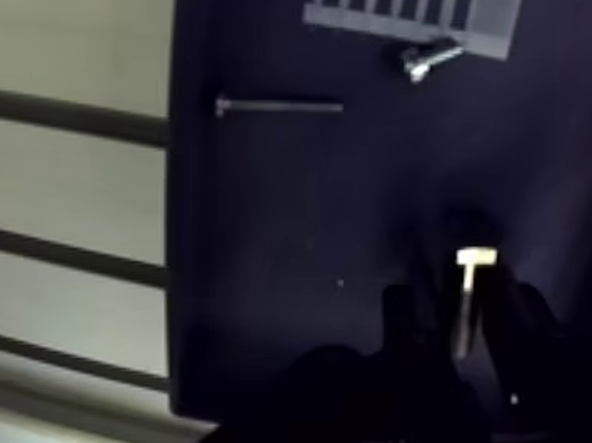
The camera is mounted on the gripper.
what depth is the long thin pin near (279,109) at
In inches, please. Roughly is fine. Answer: 6 inches.
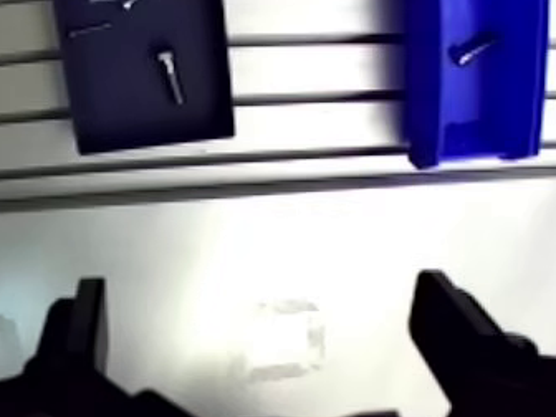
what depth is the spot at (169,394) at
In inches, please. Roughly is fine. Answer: 24 inches.
